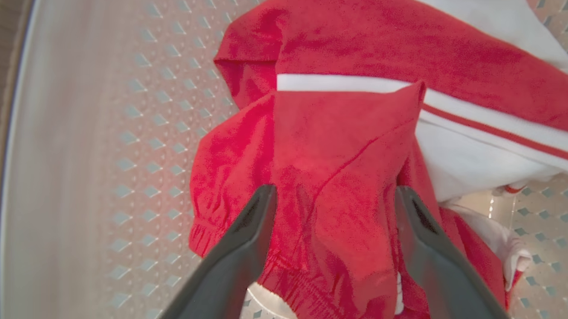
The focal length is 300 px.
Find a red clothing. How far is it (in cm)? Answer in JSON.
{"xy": [363, 43], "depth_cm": 15.1}
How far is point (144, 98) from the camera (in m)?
0.134
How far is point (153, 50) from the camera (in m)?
0.135
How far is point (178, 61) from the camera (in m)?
0.148
